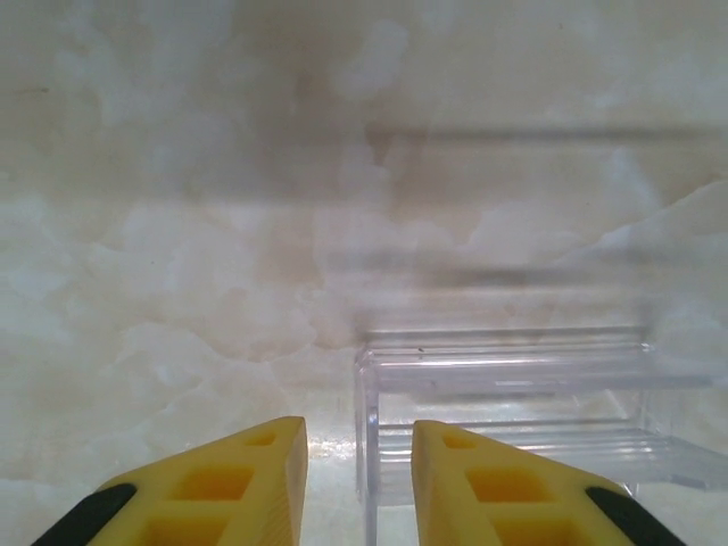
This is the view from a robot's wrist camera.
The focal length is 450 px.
In camera coordinates, pixel [691, 175] has a depth of 0.143 m.
The distance from pixel [104, 200] to pixel [478, 249] is 0.122 m.
The distance from the camera to pixel [117, 447] comes out to 0.164 m.
The distance from pixel [117, 447] to pixel [708, 288] is 0.218 m.
The distance between the lens and pixel [708, 288] is 0.152 m.
In camera coordinates, pixel [405, 80] has a depth of 0.135 m.
